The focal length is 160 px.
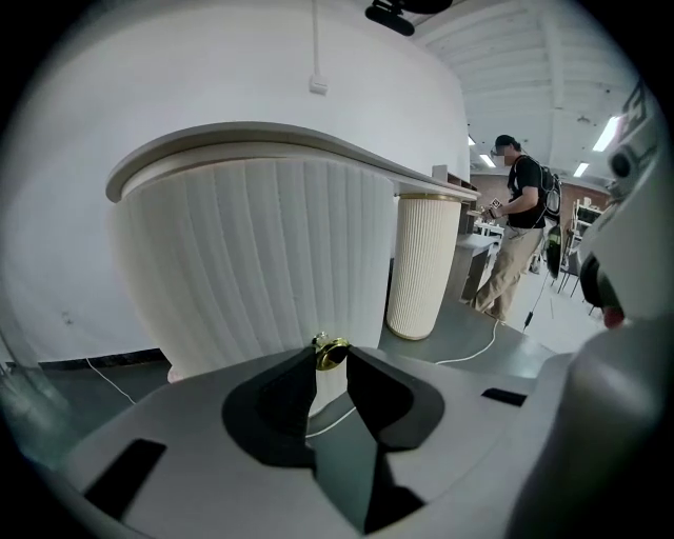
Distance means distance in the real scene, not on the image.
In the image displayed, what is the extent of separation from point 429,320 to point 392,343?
236 millimetres

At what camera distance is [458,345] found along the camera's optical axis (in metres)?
0.705

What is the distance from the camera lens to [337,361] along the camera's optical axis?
0.104 metres

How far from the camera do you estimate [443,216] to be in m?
0.560

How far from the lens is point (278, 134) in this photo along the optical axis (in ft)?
0.378

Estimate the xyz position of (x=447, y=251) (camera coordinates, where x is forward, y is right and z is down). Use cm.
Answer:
(63.7, 51.0, -8.8)

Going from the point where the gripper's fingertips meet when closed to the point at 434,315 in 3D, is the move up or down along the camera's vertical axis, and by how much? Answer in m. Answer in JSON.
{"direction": "down", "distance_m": 0.193}

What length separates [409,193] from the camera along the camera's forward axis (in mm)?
559

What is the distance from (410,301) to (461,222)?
142.9 cm

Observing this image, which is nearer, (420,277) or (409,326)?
(420,277)

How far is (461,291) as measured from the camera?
1.145m

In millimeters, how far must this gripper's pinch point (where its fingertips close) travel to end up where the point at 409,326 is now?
823

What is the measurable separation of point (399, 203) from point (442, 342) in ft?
2.550

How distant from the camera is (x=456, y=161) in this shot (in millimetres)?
1237

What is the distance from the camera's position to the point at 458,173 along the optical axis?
4.273ft

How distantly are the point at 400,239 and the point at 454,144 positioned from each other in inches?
60.77

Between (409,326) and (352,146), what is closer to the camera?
(352,146)

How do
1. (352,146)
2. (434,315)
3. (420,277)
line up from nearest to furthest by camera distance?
1. (352,146)
2. (420,277)
3. (434,315)

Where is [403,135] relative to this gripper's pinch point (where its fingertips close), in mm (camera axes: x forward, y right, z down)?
(741, 464, -986)

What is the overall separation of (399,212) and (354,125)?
555 millimetres

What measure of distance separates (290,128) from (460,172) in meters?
2.103

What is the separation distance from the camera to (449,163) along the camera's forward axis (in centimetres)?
117.8

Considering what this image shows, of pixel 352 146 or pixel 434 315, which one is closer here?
pixel 352 146

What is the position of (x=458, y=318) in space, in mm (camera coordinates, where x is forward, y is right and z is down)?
(904, 841, 328)

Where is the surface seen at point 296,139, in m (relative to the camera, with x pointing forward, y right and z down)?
(0.128, -0.038, -0.129)

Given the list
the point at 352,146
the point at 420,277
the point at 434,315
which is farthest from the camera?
the point at 434,315
